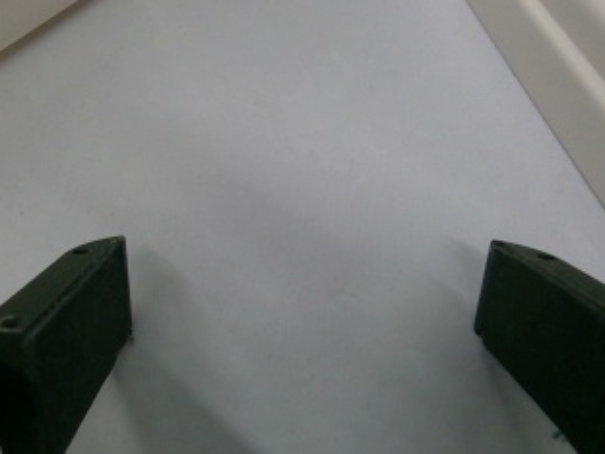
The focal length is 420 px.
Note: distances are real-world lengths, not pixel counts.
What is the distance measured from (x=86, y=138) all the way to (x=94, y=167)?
12 millimetres

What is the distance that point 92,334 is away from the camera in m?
0.070

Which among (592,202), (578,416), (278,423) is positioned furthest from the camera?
(592,202)

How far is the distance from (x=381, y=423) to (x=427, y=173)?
0.228ft

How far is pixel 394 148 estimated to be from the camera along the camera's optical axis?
0.425 ft

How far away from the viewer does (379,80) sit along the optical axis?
0.465ft

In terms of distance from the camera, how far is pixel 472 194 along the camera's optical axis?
124 mm

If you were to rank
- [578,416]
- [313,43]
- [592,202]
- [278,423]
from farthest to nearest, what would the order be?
[313,43] → [592,202] → [278,423] → [578,416]

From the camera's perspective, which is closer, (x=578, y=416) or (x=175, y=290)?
(x=578, y=416)

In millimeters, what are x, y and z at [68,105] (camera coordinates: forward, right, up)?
(128, -75, 39)

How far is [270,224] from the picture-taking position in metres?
0.115

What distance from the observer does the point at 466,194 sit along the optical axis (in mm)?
124

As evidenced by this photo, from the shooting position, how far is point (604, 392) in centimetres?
6.6

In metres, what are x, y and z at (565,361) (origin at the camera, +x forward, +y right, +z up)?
(0.072, 0.042, -0.022)

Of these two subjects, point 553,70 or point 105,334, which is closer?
point 105,334

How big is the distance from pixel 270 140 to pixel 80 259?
0.070 meters

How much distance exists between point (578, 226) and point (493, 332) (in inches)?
2.13

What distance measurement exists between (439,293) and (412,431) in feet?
0.111

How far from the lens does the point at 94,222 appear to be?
0.111 m

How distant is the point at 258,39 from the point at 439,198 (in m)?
0.082

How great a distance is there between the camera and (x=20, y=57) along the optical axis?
136 millimetres

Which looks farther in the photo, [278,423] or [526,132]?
[526,132]

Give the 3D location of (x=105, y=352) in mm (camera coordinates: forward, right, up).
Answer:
(76, -37, -24)
